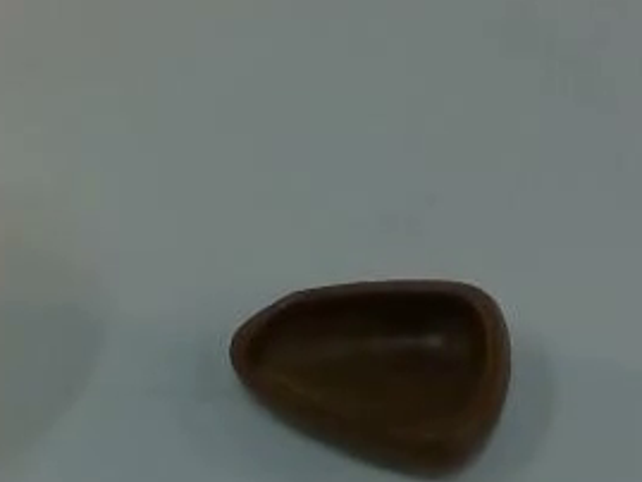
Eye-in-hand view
What's the distance to the spot at pixel (139, 87) from the camera position?
Answer:
The depth is 0.628 meters.
What is the depth value of the spot at pixel (616, 447)?
Answer:
Roughly 0.484 meters.
What is the direct line distance between the spot at pixel (616, 447) and the spot at pixel (423, 466)?
Answer:
Approximately 0.066 meters.
